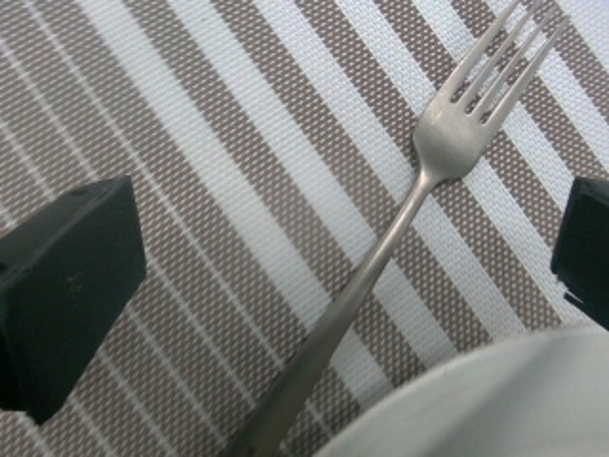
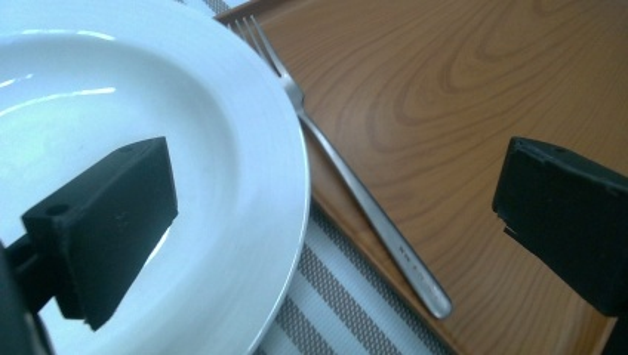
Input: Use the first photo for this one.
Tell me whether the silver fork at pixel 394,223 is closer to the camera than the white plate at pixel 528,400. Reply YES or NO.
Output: NO
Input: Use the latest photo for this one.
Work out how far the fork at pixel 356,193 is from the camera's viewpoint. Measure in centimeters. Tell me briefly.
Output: 16.9 centimeters or so.
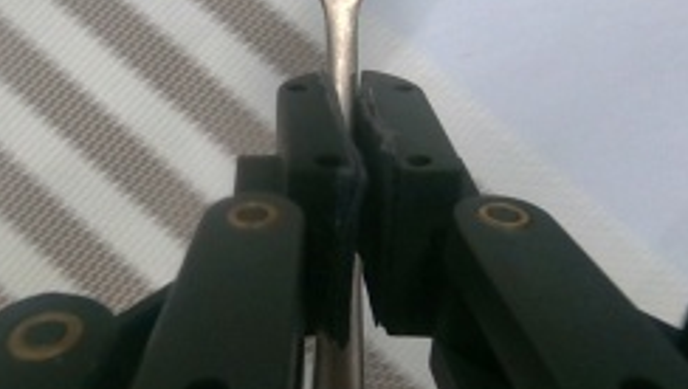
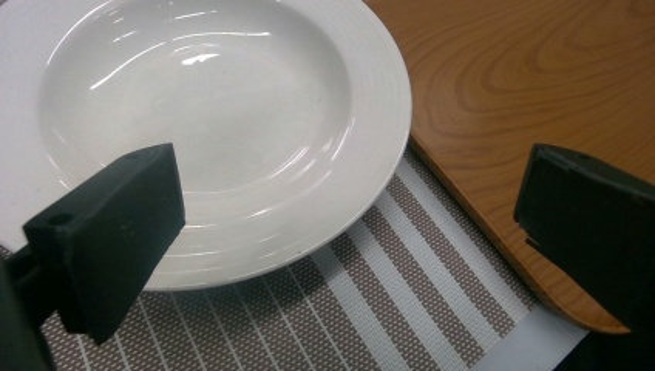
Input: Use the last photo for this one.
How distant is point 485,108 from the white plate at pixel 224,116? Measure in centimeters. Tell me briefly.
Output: Roughly 16.5 centimeters.
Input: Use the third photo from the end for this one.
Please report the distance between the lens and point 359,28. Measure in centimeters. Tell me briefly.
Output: 22.5 centimeters.
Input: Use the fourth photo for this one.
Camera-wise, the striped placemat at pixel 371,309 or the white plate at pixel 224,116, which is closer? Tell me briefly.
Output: Closer: the striped placemat
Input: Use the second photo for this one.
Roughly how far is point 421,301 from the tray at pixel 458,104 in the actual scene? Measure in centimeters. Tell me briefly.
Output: Best guess: 12.9 centimeters.
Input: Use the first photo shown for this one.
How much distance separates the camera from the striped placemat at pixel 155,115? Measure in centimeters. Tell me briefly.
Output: The depth is 12.1 centimeters.
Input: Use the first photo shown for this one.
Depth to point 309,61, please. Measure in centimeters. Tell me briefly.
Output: Approximately 12.8 centimeters.
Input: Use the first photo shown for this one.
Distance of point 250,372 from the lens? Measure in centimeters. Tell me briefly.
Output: That's 11.6 centimeters.
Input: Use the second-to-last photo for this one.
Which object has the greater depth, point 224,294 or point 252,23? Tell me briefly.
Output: The more distant is point 252,23.
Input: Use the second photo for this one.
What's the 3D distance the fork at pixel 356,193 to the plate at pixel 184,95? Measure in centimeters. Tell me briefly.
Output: About 10.1 centimeters, straight-line.
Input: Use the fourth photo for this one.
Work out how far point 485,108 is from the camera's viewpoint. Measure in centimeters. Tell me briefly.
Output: Roughly 21.9 centimeters.
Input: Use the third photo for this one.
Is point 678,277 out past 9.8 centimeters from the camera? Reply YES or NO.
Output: YES
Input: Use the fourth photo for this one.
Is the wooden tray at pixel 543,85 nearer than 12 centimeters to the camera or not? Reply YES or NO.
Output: NO
